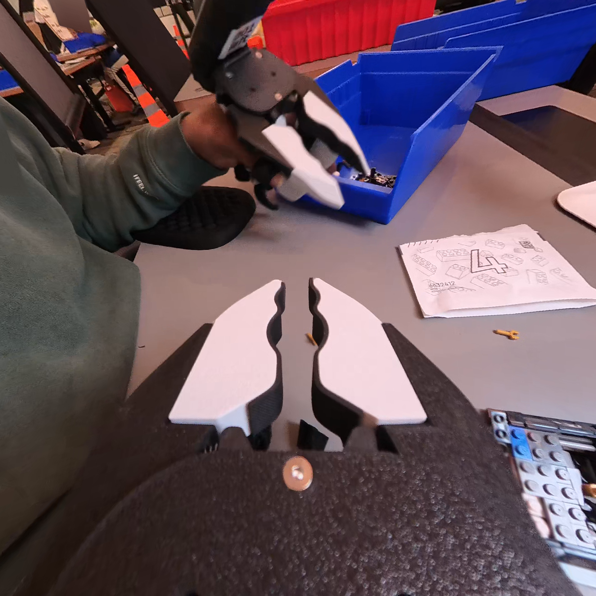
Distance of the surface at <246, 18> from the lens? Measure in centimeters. 17.4 centimeters
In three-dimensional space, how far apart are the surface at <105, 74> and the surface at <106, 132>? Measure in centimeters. 71.2 centimeters
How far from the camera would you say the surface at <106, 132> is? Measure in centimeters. 320.1 centimeters
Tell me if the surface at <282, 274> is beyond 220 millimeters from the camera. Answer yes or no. yes
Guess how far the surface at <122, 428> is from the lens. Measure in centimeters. 6.1 centimeters
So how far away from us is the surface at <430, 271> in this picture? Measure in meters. 0.249 meters
